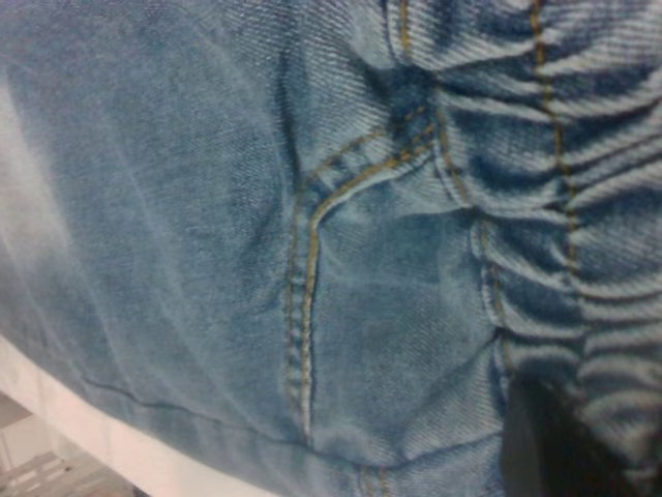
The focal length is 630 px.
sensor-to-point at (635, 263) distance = 9.4 centimeters
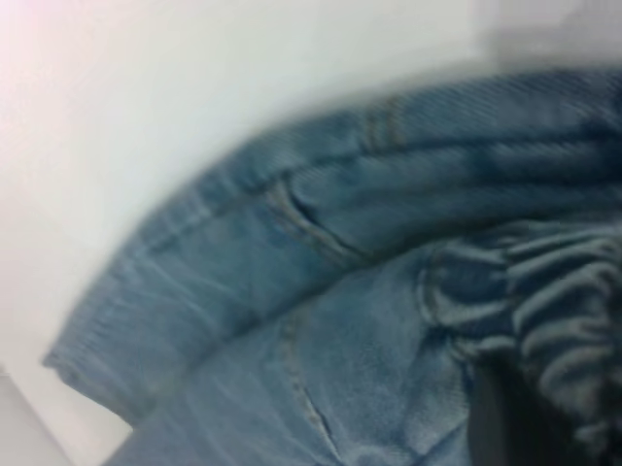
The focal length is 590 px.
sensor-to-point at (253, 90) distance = 20.4 centimeters
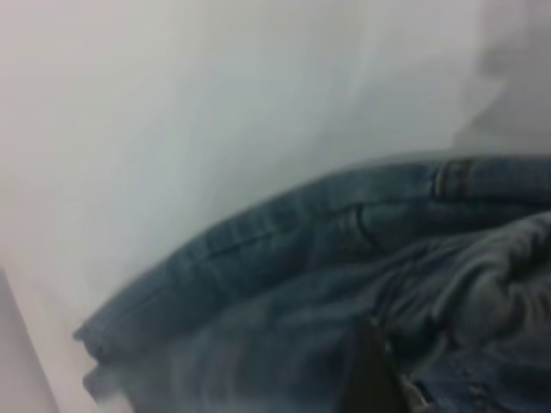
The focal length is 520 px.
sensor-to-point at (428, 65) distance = 17.4 centimeters
